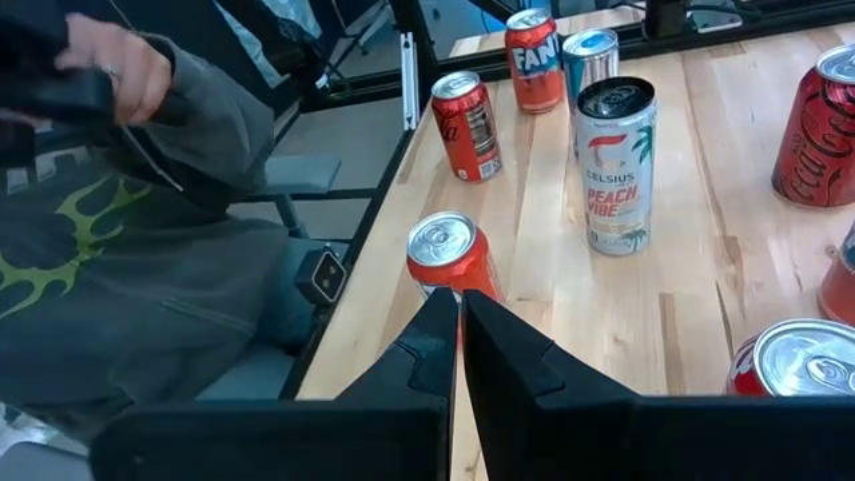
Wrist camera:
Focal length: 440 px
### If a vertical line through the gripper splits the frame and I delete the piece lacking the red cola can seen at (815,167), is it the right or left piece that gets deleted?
left

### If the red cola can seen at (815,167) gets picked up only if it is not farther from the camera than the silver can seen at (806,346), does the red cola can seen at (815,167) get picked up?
no

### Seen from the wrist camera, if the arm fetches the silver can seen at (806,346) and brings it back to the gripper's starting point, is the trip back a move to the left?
yes

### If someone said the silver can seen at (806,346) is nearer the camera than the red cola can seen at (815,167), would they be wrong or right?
right

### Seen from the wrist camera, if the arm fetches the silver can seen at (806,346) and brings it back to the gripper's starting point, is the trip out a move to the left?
no

